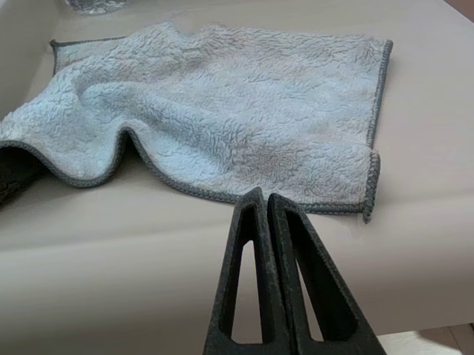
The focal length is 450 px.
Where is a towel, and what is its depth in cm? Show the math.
Position in the image: (250, 131)
Endpoints: (4, 118), (376, 124)
Span in the image = sqrt((376 - 4)**2 + (124 - 118)**2) = 372 px
True span ~ 21.4 cm
Distance = focal length * true span / span in the image = 450 * 21.4 / 372 = 25.9 cm
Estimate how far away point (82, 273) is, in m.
0.21
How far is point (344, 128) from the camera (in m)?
0.27
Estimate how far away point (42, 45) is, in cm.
37.6
